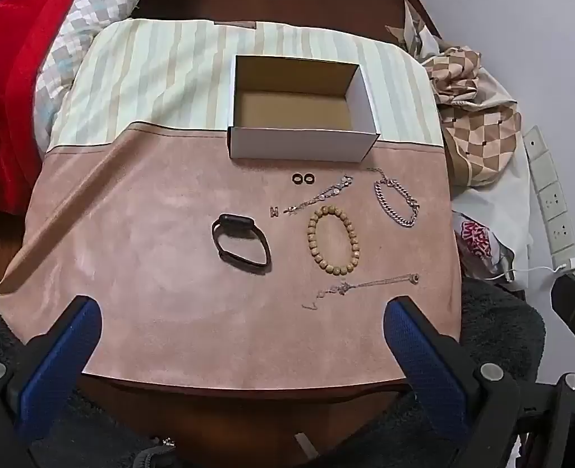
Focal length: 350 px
pixel of the box - (302, 108)
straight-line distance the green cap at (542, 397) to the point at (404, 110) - no green cap visible
